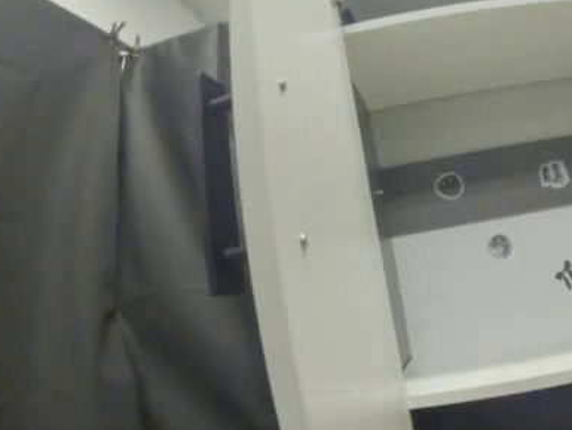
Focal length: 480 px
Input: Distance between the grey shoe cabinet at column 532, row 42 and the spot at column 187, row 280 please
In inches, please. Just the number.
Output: 31.7
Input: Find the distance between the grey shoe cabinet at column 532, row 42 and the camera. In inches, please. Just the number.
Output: 22.0
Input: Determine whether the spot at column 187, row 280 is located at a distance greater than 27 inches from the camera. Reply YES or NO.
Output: YES.
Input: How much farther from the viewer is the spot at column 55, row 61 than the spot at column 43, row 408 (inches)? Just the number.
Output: 11.1
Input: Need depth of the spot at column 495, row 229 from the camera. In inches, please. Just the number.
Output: 25.3
